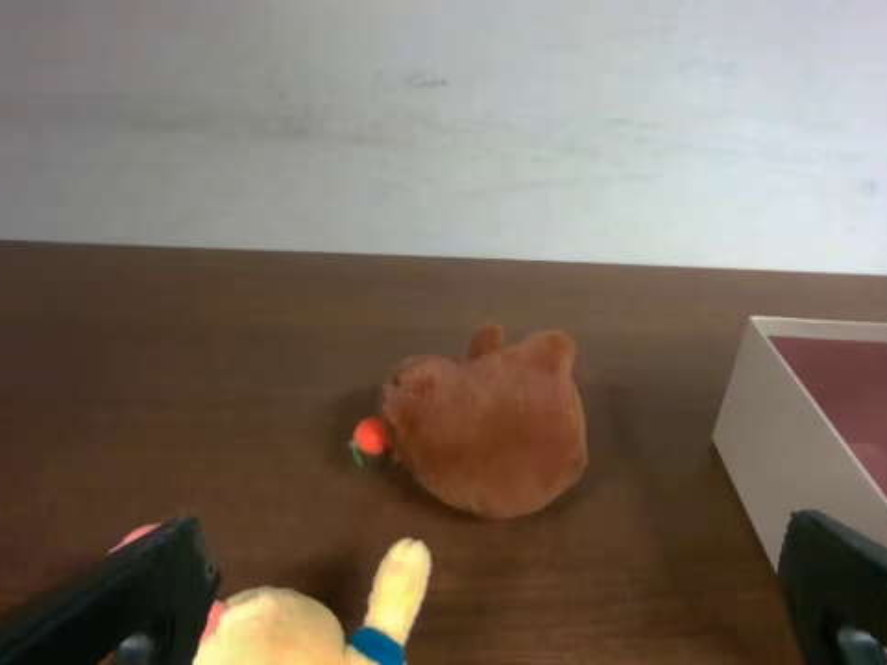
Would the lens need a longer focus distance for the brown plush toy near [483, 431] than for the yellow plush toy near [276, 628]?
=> yes
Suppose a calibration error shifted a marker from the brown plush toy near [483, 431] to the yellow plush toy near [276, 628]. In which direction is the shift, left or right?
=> left
